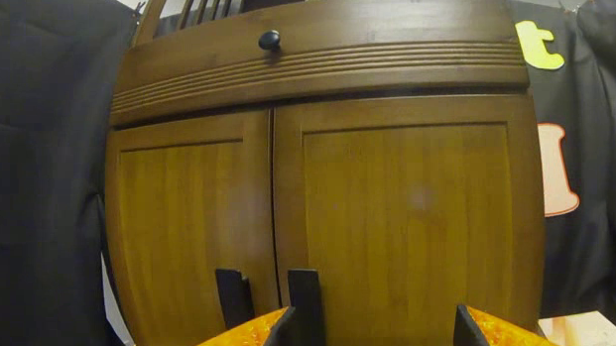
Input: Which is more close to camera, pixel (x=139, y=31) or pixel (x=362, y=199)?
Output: pixel (x=362, y=199)
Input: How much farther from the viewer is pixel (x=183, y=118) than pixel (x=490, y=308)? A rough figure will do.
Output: roughly 12 cm
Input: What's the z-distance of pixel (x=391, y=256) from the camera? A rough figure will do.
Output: roughly 29 cm
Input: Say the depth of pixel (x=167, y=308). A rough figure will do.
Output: roughly 36 cm
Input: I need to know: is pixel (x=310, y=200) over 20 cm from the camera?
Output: yes
